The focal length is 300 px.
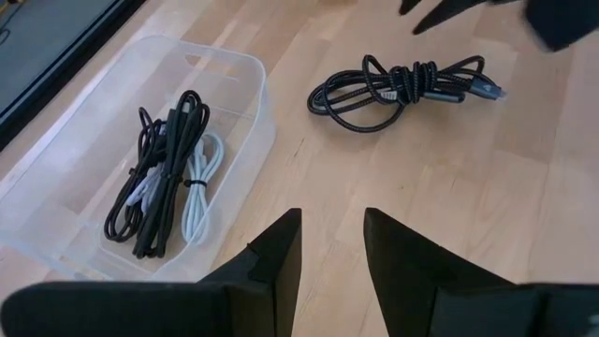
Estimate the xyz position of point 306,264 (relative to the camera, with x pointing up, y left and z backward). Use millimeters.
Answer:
(-79, -4, -258)

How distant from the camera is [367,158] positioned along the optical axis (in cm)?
30.1

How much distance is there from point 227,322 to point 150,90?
39.9cm

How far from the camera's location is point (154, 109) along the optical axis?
35.9 centimetres

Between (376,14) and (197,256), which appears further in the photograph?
(376,14)

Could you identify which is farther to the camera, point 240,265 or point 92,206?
point 92,206

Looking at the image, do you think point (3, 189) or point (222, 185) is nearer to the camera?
point (222, 185)

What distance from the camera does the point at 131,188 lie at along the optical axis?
28.4 cm

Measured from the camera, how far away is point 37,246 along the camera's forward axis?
0.28 meters

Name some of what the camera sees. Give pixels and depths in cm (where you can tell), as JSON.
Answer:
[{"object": "cable", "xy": [402, 84]}, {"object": "bin", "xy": [238, 103], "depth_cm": 34.7}]

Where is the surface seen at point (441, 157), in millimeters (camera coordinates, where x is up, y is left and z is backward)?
(14, -136, -295)

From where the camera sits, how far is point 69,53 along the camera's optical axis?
1.305 ft

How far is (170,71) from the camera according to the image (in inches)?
15.13

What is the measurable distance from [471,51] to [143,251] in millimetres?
388

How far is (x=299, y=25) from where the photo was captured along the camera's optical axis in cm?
38.1

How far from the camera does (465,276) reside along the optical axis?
2.41 inches

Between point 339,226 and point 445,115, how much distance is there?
16.0 centimetres

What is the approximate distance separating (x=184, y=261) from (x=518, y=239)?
0.895 feet
